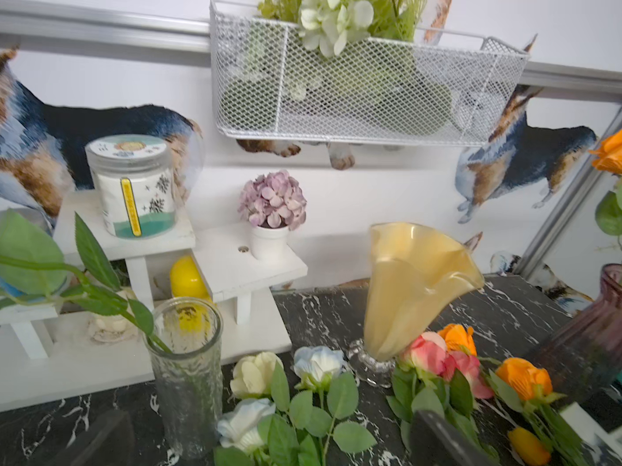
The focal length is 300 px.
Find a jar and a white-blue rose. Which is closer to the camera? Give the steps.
Jar: pixel (130, 161), depth: about 28.9 cm
White-blue rose: pixel (319, 363), depth: about 43.7 cm
Comparison: 28.9 < 43.7
Closer: jar
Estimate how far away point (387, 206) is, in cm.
60.6
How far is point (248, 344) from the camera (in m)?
0.508
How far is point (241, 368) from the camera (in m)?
0.446
